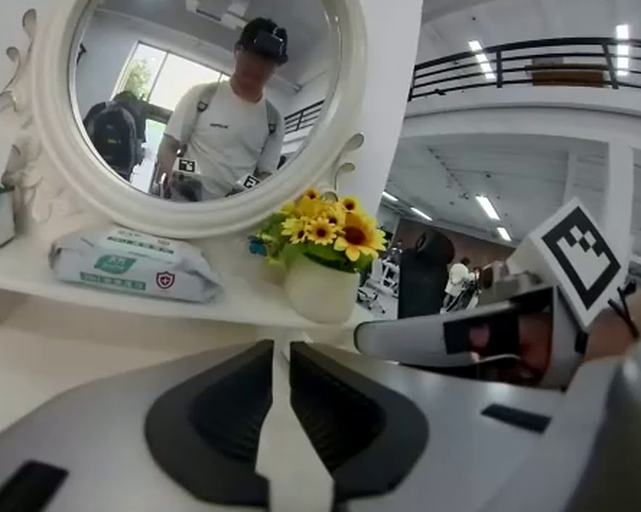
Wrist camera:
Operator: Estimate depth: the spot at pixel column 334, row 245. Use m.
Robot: 0.274 m
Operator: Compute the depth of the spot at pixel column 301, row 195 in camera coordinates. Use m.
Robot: 0.351 m
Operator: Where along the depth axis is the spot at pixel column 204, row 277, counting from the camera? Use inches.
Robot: 8.7 in
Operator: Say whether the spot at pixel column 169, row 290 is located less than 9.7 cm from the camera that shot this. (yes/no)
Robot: no
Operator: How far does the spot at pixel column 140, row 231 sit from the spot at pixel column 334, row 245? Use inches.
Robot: 10.2 in
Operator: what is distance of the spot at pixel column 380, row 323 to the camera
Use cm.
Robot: 14.8 cm
